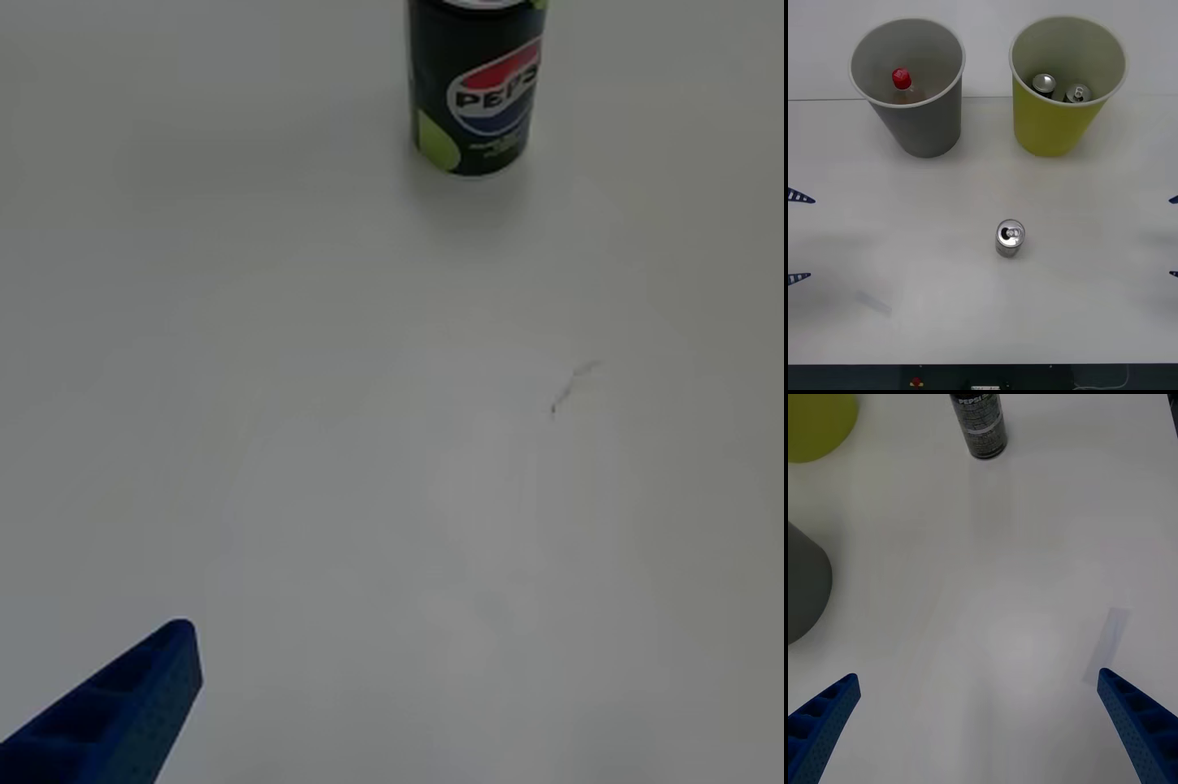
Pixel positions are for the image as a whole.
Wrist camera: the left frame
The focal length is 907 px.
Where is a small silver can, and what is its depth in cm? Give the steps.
Pixel: (477, 36)
Edge pixels: (406, 34), (544, 34)
Size in the image = 544 - 406 = 138 px
Real size: about 4.9 cm
Distance = focal length * real size / size in the image = 907 * 4.9 / 138 = 32.2 cm
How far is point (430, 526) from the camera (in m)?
0.33
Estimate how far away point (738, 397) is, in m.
0.36
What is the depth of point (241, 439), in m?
0.33
